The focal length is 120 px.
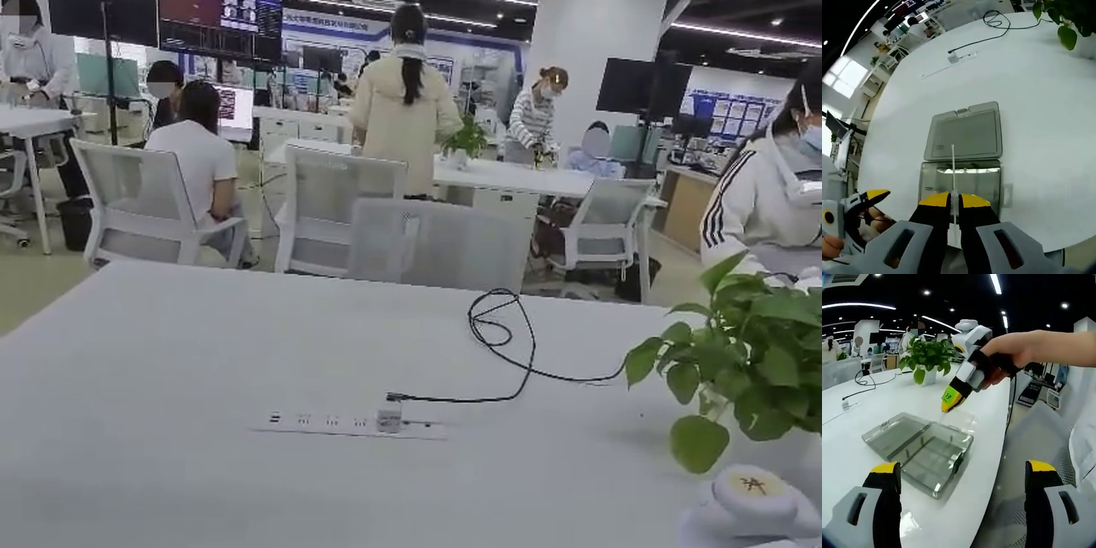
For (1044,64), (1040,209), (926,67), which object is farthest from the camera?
(926,67)

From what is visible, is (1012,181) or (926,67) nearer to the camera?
(1012,181)

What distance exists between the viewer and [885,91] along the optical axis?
73.8 centimetres

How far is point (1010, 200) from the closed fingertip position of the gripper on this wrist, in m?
0.085

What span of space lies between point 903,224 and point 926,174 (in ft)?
0.656

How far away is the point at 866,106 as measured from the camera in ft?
12.292

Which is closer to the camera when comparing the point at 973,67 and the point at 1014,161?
the point at 1014,161

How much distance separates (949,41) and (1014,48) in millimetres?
439

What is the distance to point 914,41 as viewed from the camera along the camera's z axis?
4.456 ft

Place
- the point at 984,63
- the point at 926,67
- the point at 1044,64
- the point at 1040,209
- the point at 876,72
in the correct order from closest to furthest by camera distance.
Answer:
1. the point at 1040,209
2. the point at 1044,64
3. the point at 984,63
4. the point at 926,67
5. the point at 876,72

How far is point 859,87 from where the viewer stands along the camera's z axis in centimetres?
335.8

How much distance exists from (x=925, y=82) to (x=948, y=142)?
1.112 ft

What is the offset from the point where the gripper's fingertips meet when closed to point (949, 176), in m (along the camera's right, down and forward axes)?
(-0.020, 0.023, 0.131)

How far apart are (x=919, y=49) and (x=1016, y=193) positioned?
1.115 metres

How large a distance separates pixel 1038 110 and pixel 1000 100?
9.3 centimetres

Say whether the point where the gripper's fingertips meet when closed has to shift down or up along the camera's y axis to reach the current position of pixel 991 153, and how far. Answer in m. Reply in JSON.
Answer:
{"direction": "up", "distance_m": 0.037}

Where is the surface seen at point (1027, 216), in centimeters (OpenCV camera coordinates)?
(12.4, 14.0, 15.4)

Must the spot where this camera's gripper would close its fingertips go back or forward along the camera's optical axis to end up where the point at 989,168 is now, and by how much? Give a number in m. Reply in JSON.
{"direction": "forward", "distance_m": 0.099}

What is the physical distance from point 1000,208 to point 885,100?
80.0 cm

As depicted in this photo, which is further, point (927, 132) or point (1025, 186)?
point (927, 132)

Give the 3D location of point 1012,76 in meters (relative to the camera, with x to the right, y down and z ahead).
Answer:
(0.146, -0.164, 0.272)

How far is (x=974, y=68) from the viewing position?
1.153 feet

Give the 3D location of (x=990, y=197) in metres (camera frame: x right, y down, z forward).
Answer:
(0.059, 0.112, 0.200)

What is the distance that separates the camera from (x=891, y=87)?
2.287ft

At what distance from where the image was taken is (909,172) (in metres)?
0.321

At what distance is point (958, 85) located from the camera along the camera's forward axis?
0.354 m

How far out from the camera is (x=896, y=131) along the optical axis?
1.411ft
